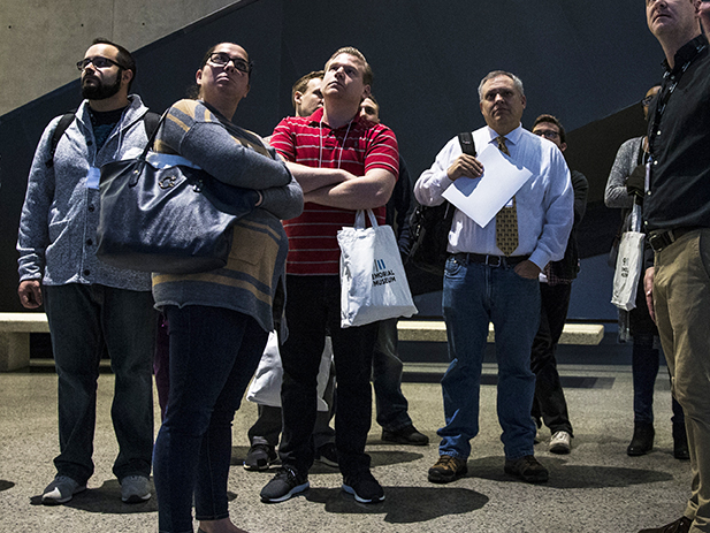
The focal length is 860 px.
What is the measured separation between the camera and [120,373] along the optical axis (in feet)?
10.1

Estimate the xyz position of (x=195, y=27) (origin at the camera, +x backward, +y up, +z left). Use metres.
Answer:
(-7.59, 2.05, 1.35)

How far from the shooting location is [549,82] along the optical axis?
6.81 metres

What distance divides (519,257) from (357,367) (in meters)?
0.77

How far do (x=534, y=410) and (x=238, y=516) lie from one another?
6.08 feet

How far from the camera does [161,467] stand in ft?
6.90

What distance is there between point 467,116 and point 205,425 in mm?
5434

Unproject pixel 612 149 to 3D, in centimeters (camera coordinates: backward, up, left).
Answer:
(-696, 98, -215)

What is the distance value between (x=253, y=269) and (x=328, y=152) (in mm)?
901

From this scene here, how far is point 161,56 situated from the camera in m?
7.68

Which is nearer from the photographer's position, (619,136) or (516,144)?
(516,144)

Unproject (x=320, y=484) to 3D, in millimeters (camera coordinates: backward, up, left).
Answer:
(-3226, -804, 121)

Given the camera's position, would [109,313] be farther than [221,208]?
Yes

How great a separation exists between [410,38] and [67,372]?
191 inches

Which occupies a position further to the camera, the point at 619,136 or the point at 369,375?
the point at 619,136

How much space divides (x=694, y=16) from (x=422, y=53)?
5050 mm

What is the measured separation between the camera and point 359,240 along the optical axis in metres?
2.78

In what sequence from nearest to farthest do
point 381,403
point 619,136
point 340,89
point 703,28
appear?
point 703,28 → point 340,89 → point 381,403 → point 619,136

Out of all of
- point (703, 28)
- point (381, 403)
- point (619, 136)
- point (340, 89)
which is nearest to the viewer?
point (703, 28)

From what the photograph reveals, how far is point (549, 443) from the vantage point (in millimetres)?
3934

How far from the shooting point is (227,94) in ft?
7.49

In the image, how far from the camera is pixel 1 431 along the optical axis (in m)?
4.44

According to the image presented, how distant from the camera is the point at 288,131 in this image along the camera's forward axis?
299cm
